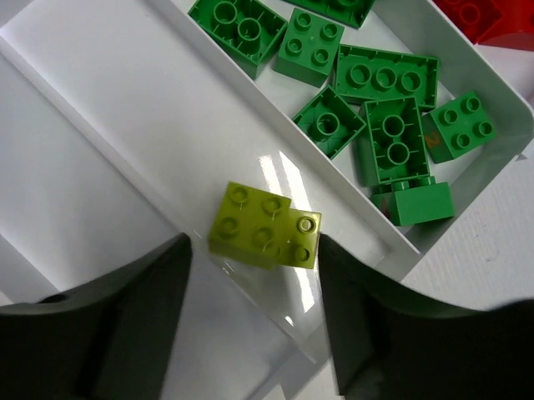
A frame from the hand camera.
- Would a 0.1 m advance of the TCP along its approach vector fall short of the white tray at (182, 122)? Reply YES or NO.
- NO.
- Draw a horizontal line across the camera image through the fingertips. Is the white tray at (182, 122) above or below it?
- Above.
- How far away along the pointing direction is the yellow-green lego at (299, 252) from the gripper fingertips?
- 1.1 cm.
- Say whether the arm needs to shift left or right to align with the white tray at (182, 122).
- Left.
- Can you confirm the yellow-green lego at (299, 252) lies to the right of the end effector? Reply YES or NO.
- YES.
